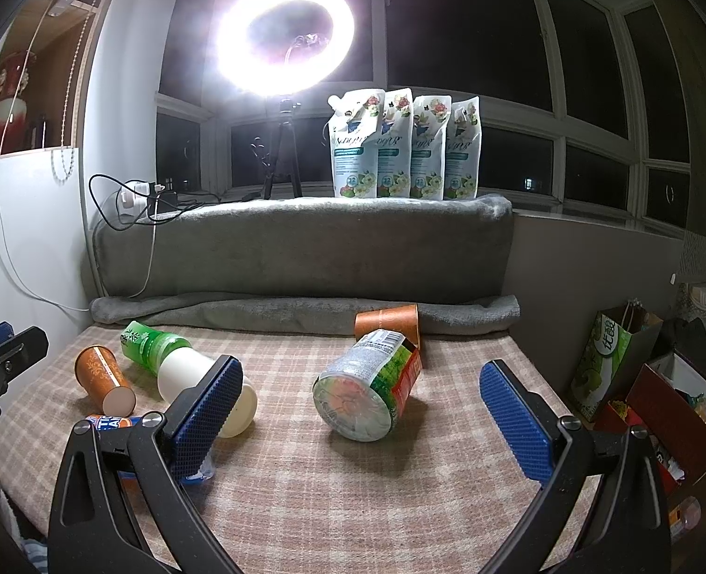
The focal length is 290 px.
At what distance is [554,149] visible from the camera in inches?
39.60

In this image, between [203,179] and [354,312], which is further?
[203,179]

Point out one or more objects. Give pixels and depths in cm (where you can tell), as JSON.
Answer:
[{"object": "clear green-labelled cup", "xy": [367, 390]}, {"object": "padded sill", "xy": [302, 245], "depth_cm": 43.5}, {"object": "grey blanket roll", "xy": [302, 310], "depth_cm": 43.2}]

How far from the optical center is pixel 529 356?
19.98 inches

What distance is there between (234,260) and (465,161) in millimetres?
458

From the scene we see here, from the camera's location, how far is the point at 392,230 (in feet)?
1.383

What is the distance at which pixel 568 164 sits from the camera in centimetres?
101.3

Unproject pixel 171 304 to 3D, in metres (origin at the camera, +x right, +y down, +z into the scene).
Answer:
(-0.328, 0.034, 0.447)

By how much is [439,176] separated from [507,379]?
0.487 meters

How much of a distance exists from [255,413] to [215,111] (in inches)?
47.91

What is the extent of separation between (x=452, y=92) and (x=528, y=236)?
924 mm

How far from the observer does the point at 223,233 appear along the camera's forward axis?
1.413 ft

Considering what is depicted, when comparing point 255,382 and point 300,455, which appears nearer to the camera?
point 300,455

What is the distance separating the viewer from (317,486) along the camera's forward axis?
20.0cm

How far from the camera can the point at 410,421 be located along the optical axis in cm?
27.1

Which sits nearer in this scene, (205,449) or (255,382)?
(205,449)

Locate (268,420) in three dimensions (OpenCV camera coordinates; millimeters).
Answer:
(-90, 142, 273)

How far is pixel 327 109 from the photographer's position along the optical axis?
0.999 metres
